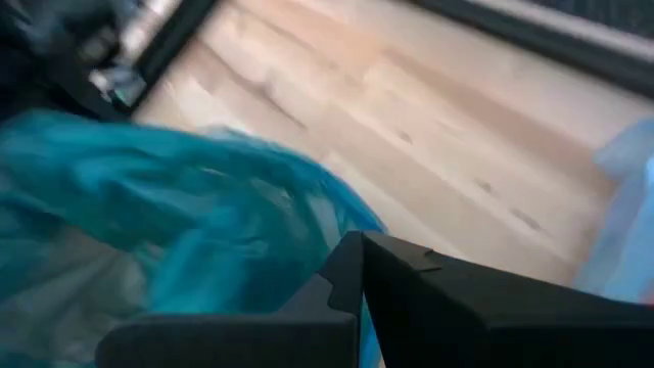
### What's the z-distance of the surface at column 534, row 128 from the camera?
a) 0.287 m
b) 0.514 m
a

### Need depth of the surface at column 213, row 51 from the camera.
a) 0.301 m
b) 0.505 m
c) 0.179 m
b

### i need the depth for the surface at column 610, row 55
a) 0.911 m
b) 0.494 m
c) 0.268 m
c

